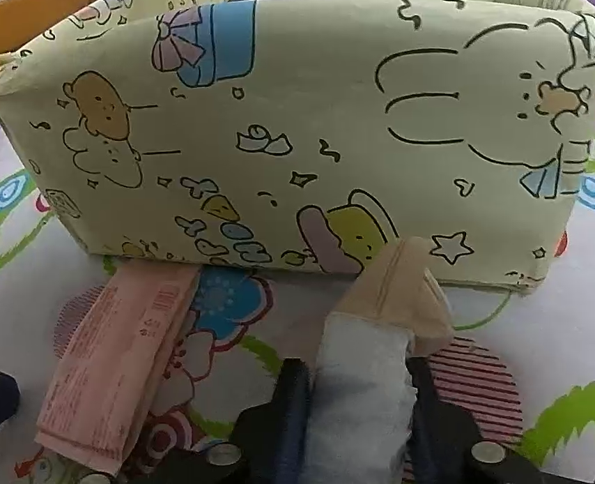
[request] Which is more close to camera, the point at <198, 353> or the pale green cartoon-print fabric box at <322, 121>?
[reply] The pale green cartoon-print fabric box at <322, 121>
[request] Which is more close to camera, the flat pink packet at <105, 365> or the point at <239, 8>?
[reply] The point at <239, 8>
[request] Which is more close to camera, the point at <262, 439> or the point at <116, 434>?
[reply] The point at <262, 439>
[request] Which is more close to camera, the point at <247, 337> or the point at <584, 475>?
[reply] The point at <584, 475>
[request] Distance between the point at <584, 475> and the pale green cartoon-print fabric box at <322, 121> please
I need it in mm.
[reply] Approx. 123 millimetres
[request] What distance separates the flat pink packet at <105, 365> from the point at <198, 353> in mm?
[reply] Approx. 33 millimetres
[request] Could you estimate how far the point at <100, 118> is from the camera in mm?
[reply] Approx. 116 millimetres
